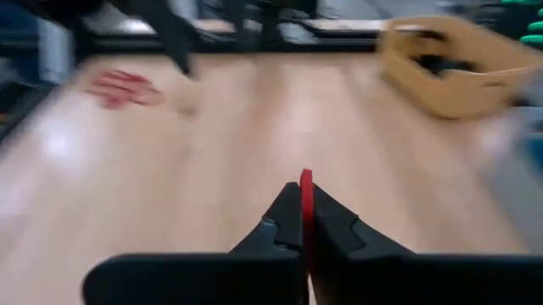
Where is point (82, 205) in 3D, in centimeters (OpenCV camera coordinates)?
(-19.4, 5.3, 28.2)

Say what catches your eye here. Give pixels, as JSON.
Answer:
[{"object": "band", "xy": [306, 194]}]

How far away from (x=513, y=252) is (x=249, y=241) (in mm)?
300

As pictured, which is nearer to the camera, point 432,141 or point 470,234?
point 470,234

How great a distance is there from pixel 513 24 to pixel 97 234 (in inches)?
142.93

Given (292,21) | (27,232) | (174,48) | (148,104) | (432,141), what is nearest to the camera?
(174,48)

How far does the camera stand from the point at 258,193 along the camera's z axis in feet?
0.97

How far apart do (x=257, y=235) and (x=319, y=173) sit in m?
0.26

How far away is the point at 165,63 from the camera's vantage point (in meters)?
0.52

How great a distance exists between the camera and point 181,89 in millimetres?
454

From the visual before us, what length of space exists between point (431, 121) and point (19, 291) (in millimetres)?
489

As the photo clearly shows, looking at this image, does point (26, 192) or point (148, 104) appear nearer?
point (26, 192)

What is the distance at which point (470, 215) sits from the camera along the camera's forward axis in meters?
0.28

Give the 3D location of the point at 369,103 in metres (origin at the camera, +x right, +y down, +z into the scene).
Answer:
(0.150, -0.077, 0.425)

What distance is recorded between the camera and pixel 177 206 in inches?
11.15

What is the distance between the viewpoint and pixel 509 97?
381 millimetres

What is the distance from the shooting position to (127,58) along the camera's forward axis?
0.54m

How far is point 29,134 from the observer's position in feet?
1.20
